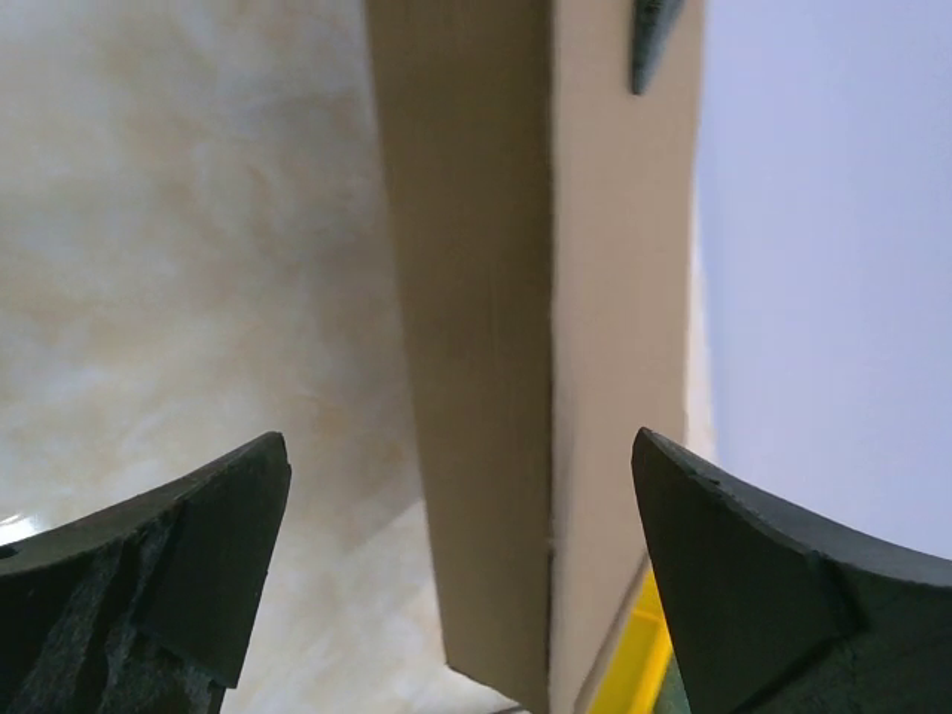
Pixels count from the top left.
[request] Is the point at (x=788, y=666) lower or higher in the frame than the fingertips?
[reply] Lower
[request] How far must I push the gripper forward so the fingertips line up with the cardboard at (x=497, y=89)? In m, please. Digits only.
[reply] 0.049
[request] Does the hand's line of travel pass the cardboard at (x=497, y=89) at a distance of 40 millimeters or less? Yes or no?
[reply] No
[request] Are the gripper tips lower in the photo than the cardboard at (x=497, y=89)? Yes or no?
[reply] Yes
